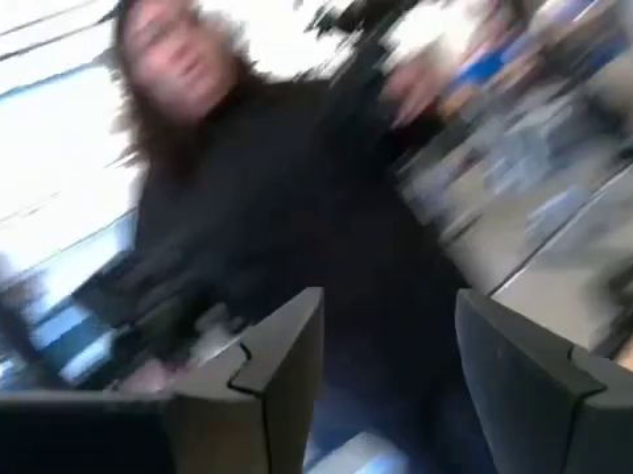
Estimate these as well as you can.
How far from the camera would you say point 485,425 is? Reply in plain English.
The depth is 8.7 cm.
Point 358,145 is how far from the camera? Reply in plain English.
Looks like 61.3 cm.
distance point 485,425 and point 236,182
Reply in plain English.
Around 54.4 cm.
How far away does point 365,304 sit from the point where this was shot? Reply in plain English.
The depth is 58.8 cm.
